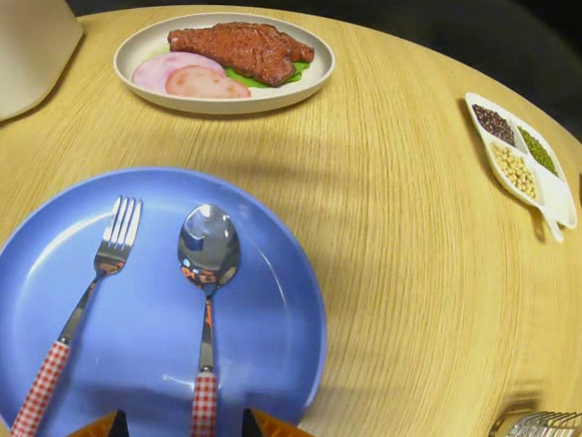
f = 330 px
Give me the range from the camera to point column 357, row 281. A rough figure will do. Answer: About 198 millimeters.
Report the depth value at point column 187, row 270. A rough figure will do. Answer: About 172 millimeters.
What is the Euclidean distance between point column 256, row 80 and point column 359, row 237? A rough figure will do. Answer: About 180 millimeters.
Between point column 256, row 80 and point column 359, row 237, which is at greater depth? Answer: Point column 256, row 80.
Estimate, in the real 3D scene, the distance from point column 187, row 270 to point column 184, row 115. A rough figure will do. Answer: About 154 millimeters.
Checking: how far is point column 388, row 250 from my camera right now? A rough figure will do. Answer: About 212 millimeters.
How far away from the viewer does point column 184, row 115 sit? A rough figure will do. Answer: About 249 millimeters.
